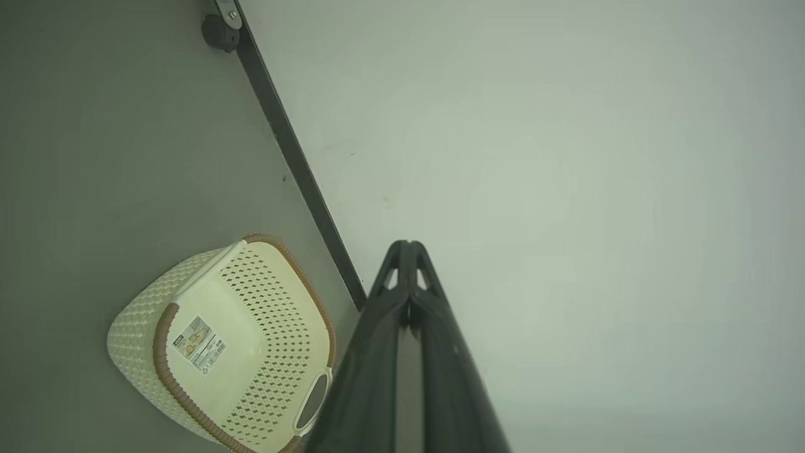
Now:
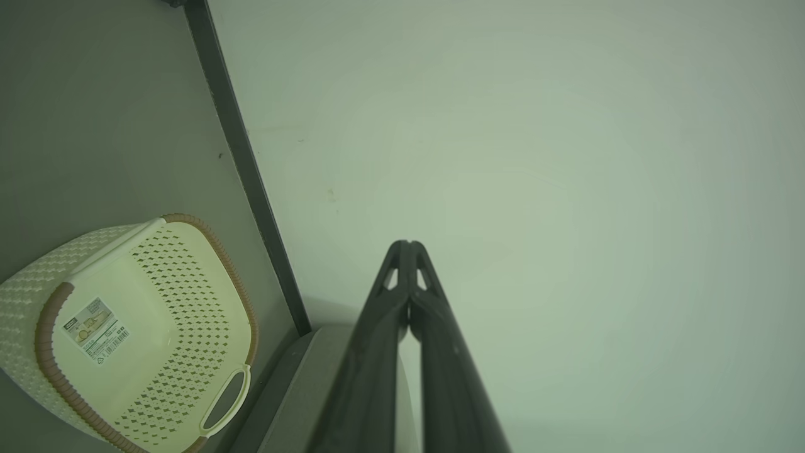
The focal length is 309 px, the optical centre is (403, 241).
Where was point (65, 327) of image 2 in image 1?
[174, 343]
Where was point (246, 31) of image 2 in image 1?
[292, 62]
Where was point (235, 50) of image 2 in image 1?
[285, 81]
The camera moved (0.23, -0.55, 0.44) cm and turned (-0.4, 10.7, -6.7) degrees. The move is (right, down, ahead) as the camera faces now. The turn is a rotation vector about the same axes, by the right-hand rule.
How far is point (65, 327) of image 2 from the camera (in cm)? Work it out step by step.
Match in image 1: (174, 343)
Lens distortion: too large to triangulate
Depth by eye ≈ 35.9 cm
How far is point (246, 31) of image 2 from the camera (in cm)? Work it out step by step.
Match in image 1: (292, 62)
Lens distortion: small
Corrected for the turn = (292, 62) rotated by (0.4, -10.7, 6.7) degrees = (246, 27)
Parallax in y = 27 - 31 = -4 px, too small to triangulate
Depth by eye ≈ 55.5 cm
